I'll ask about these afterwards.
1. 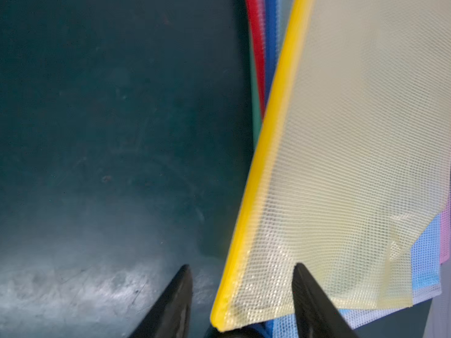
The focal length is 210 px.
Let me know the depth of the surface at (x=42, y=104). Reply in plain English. Depth: 13.0 cm.
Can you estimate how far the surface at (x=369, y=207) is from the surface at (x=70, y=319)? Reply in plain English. That's roughly 24.2 cm.
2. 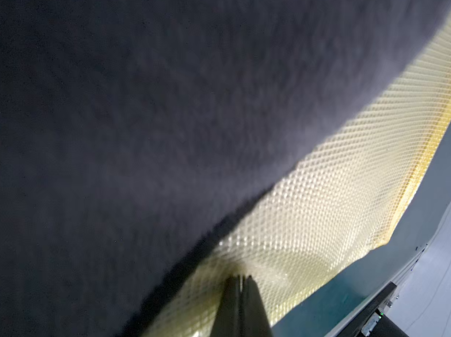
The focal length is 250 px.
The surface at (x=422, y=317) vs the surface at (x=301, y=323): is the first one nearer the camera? No
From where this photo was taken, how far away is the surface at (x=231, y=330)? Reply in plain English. The surface at (x=231, y=330) sits about 7.0 cm away.
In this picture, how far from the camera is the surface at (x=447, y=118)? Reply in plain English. Estimated at 15.7 cm.
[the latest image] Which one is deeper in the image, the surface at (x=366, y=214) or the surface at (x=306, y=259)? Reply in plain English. The surface at (x=366, y=214) is farther.
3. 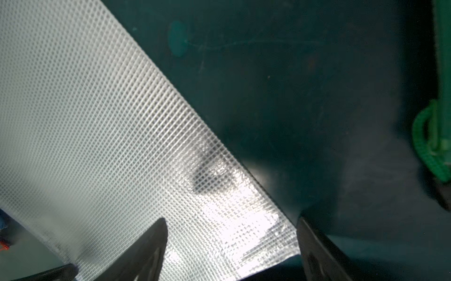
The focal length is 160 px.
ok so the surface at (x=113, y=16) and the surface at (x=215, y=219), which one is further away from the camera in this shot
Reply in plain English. Farther: the surface at (x=215, y=219)
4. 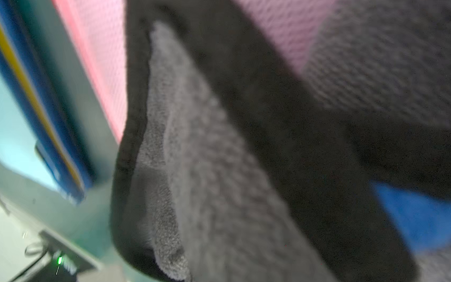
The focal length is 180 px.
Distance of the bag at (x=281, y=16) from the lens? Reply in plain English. Somewhere near 6.5 cm.
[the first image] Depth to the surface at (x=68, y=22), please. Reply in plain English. It's about 12.7 cm away.
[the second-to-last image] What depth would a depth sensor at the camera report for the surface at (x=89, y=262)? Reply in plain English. The depth is 16.8 cm.
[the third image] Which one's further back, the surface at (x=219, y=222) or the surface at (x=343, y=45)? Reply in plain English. The surface at (x=219, y=222) is the farther one.
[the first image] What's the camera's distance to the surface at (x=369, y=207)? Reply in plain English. It's 17.5 cm away.
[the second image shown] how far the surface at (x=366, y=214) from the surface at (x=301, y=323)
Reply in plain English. 10.0 cm or so.
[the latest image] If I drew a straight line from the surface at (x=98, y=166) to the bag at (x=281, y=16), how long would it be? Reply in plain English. About 18.5 cm.
